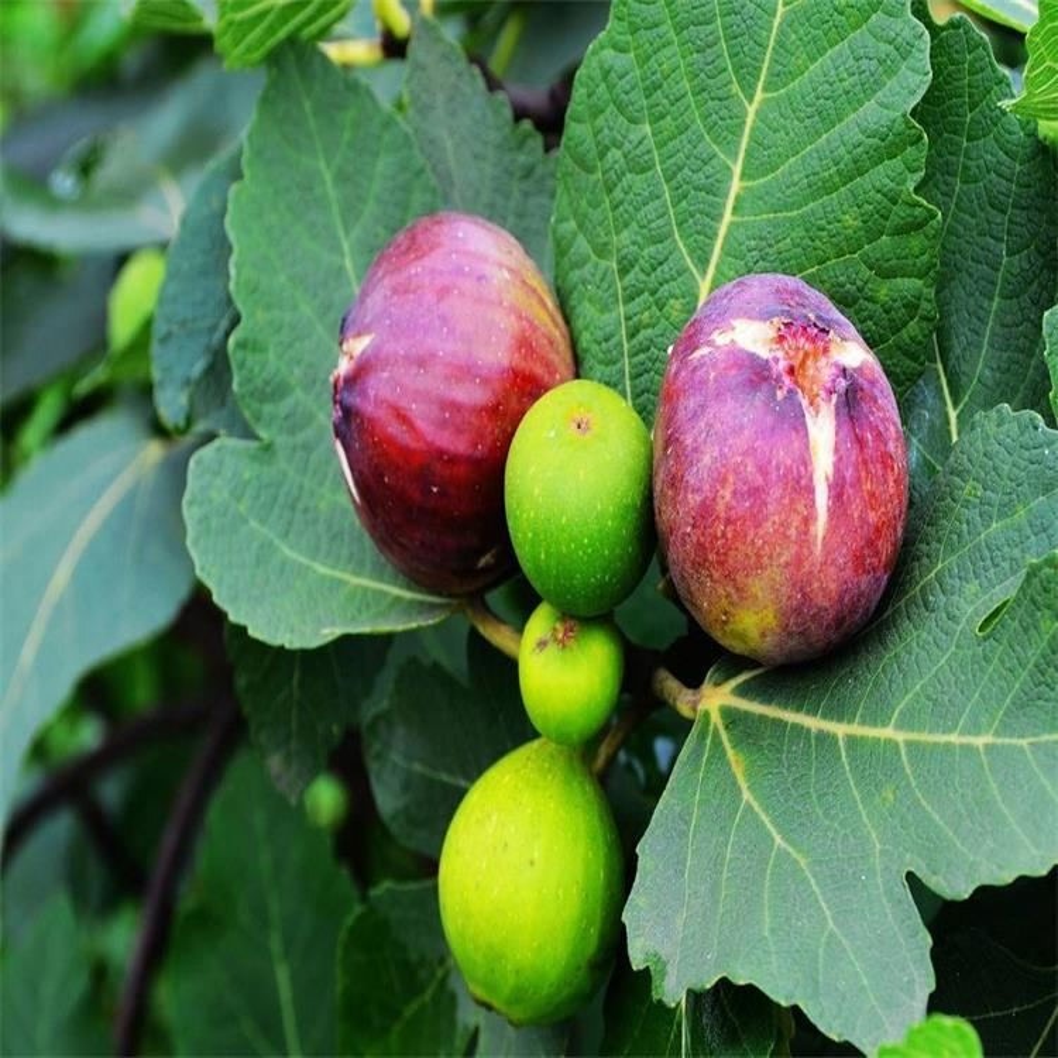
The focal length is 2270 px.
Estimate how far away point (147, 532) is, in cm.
55.8
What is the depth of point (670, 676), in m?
0.382
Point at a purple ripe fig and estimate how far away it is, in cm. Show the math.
Pixel: (777, 470)
Edges: (766, 275), (789, 659)
Size in the image = √((789 - 766)² + (659 - 275)²) = 385 px
Physical size ≈ 5.8 cm
Distance from the camera = focal length × physical size / size in the image = 2270 × 5.8 / 385 = 34.2 cm
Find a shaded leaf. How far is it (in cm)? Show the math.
Pixel: (291, 360)
Edges: (287, 643), (320, 55)
Size in the image = √((320 - 287)² + (643 - 55)²) = 589 px
Physical size ≈ 11.2 cm
Distance from the camera = focal length × physical size / size in the image = 2270 × 11.2 / 589 = 43.2 cm
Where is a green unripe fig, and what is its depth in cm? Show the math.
Pixel: (533, 883)
Edges: (528, 1022), (539, 739)
Size in the image = √((539 - 528)² + (1022 - 739)²) = 283 px
Physical size ≈ 4.5 cm
Distance from the camera = focal length × physical size / size in the image = 2270 × 4.5 / 283 = 36.1 cm
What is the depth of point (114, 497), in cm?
56.8
